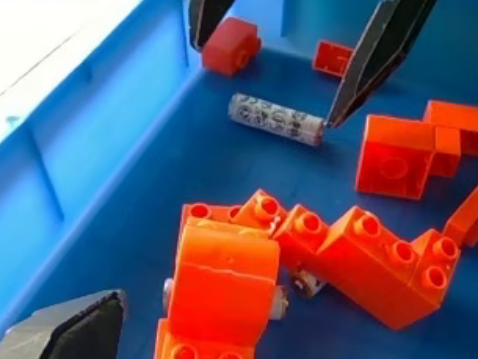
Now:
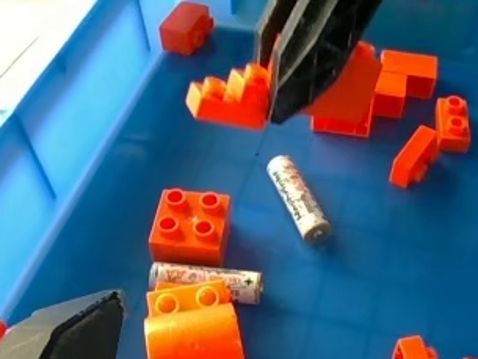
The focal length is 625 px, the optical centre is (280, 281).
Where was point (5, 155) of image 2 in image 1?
[9, 169]
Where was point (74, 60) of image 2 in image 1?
[103, 68]
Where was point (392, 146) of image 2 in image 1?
[445, 202]
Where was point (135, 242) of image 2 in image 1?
[146, 279]
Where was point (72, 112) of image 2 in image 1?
[95, 125]
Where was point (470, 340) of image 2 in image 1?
out of view
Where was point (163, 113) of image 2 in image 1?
[195, 136]
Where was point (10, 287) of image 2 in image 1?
out of view
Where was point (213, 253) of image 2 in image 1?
hidden
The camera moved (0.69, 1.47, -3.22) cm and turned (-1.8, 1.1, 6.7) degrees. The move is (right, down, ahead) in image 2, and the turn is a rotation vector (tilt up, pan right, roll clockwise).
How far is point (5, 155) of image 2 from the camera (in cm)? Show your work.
Same point in image 1: (9, 169)
Lens distortion: small
Corrected for the turn = (9, 169) rotated by (1.8, -1.1, -6.7) degrees = (-19, 181)
Shift in y = 181 − 155 = 26 px
Pixels from centre = 181 − 281 = -100 px
Depth = (focal length × move down − pixels from centre × move ahead) ÷ shift = (625 × 1.47 − (-100) × (-3.22)) ÷ 26 = (918.75 − 322) ÷ 26 = 596.75 ÷ 26 = 23.0 cm
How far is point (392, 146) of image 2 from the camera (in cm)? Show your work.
Same point in image 1: (445, 202)
Lens distortion: small
Corrected for the turn = (445, 202) rotated by (1.8, -1.1, -6.7) degrees = (422, 164)
Shift in x = 422 − 392 = 30 px
Pixels from centre = 422 − 280 = 142 px
Depth = (focal length × move right − pixels from centre × move ahead) ÷ shift = (625 × 0.69 − 142 × (-3.22)) ÷ 30 = (431.25 − (-457.24)) ÷ 30 = 888.49 ÷ 30 = 29.6 cm
